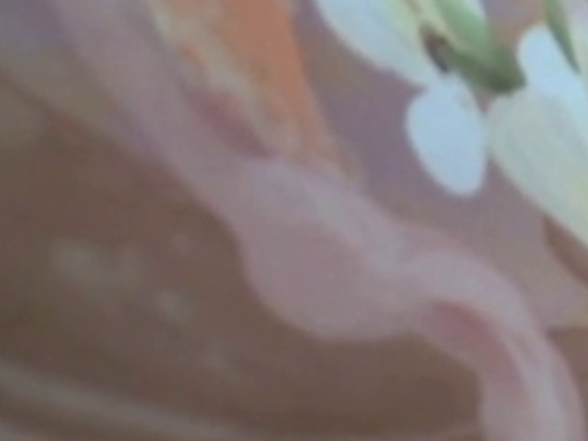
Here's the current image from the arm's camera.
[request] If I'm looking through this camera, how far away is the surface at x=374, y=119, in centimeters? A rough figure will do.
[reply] 7
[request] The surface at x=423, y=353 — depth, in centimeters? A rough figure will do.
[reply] 6
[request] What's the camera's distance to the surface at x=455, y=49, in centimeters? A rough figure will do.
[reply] 7
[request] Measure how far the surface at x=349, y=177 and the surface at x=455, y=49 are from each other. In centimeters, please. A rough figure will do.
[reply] 2
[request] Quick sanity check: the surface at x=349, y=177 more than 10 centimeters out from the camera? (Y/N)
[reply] N.
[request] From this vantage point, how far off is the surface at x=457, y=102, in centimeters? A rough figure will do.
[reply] 7
